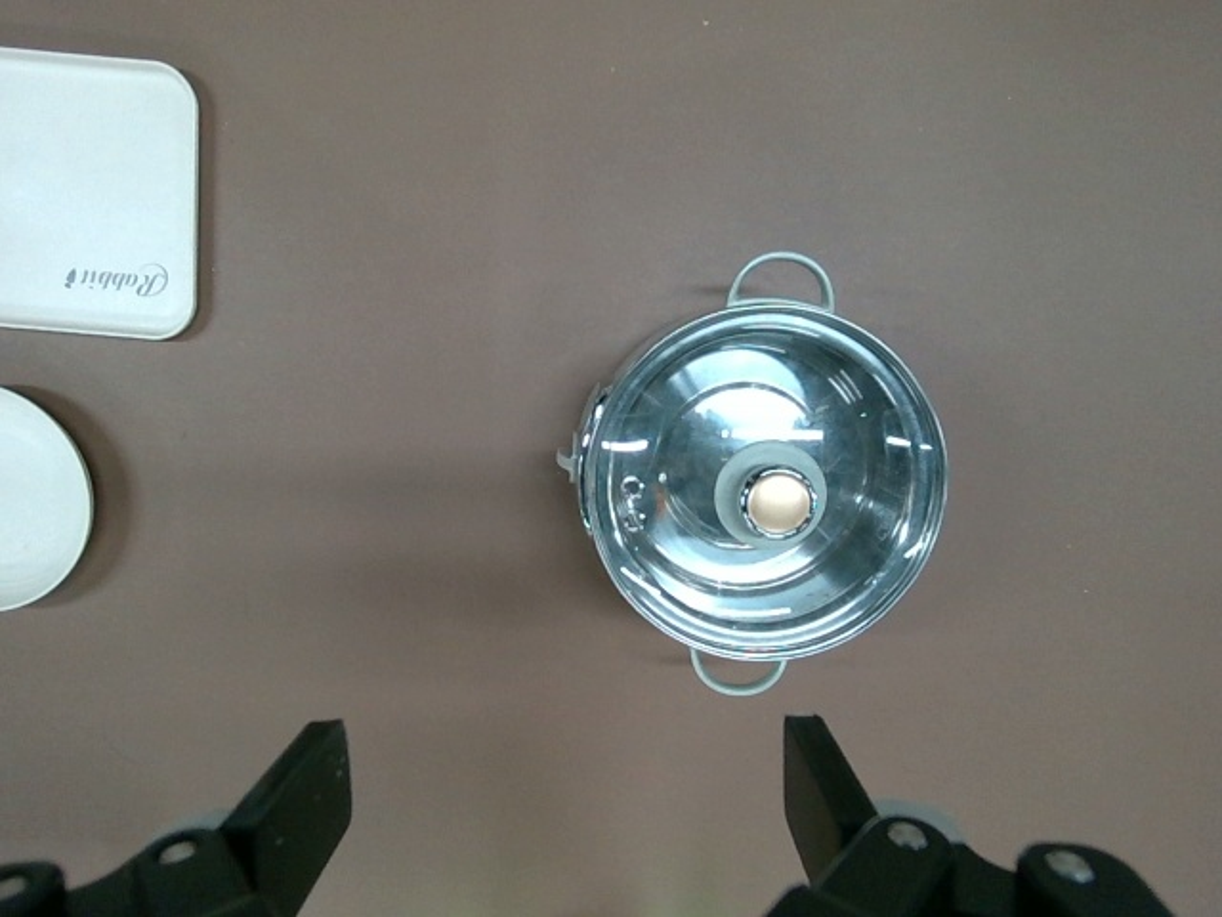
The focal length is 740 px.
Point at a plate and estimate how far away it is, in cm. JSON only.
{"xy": [29, 499], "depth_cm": 63.6}
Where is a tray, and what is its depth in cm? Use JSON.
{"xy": [84, 191], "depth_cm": 60.6}
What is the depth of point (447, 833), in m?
0.671
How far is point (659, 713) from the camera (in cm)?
65.3
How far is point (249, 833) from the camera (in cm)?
11.3
